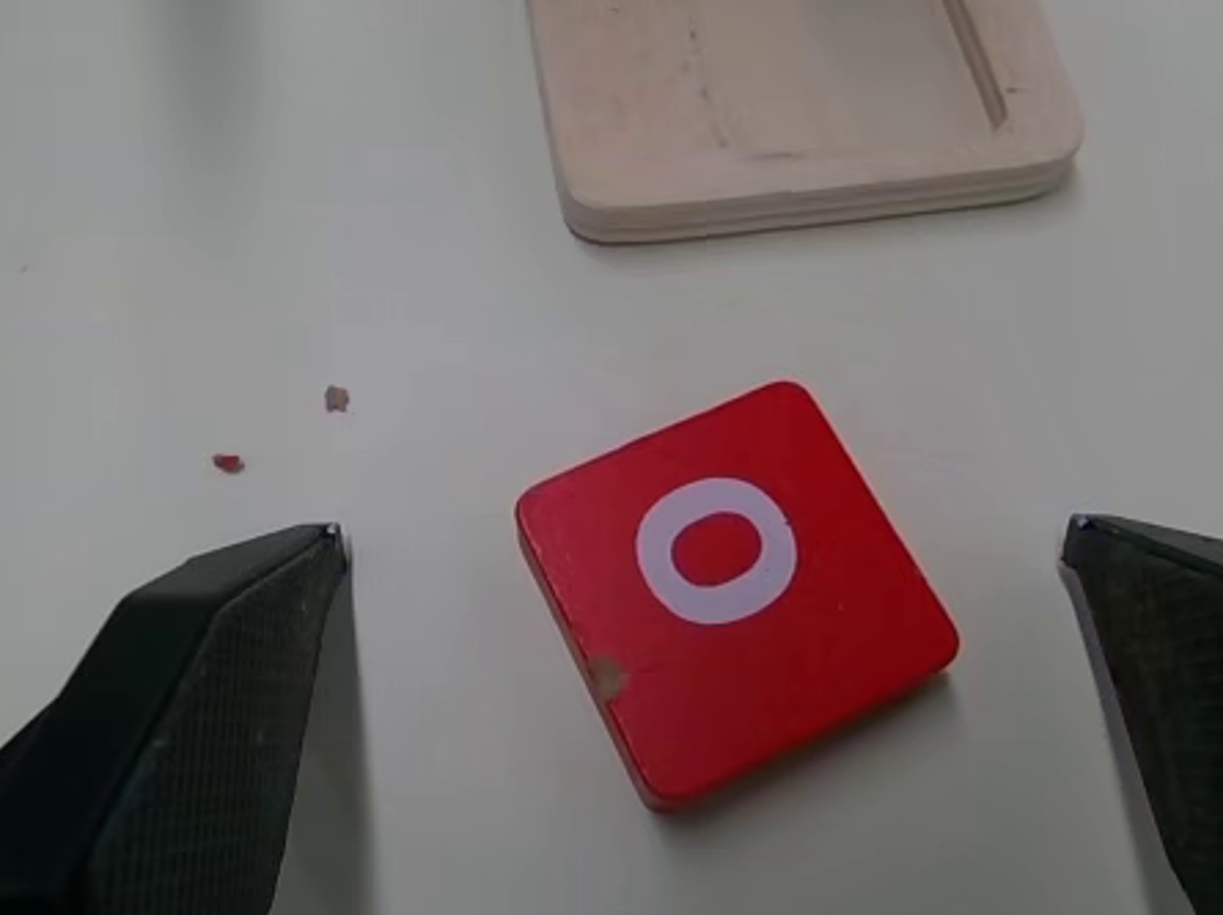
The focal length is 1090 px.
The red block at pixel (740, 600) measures 1.2 inches across.
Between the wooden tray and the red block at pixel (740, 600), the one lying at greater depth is the wooden tray.
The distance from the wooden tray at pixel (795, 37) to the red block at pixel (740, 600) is 3.0 inches.
